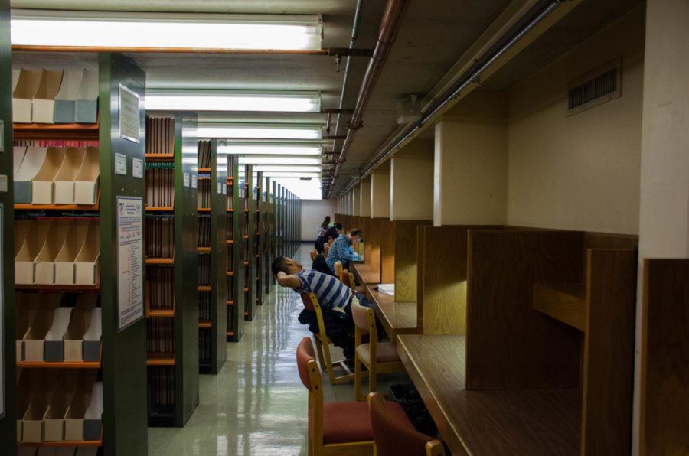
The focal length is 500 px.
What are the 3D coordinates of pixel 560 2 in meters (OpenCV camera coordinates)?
(0.71, -0.74, 1.66)

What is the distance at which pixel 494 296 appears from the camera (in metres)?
2.26

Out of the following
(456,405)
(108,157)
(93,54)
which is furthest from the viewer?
(93,54)

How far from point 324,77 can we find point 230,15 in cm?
127

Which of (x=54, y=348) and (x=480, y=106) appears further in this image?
(x=480, y=106)

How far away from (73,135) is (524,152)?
2812mm

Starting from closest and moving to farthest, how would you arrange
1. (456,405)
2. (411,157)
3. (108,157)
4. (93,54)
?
(456,405)
(108,157)
(93,54)
(411,157)

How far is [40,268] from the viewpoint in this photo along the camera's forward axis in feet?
8.80

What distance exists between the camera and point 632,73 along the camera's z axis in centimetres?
221

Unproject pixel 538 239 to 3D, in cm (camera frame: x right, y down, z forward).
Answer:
(88, 5, 228)

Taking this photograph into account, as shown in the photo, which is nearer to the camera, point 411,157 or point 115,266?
point 115,266

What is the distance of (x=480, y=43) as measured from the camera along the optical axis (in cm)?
291

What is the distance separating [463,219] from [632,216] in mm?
1587

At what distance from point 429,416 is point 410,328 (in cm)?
61

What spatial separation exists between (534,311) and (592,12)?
135cm

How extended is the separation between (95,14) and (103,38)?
0.14m

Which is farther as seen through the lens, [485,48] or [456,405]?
[485,48]

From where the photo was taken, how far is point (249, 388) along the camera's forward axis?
4641 mm

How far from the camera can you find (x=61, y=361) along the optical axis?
2729 millimetres

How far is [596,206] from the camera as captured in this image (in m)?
2.48

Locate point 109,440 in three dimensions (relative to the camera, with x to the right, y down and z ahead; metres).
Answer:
(-1.28, 1.16, 2.73)

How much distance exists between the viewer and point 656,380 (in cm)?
115

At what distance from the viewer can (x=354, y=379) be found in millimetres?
4863
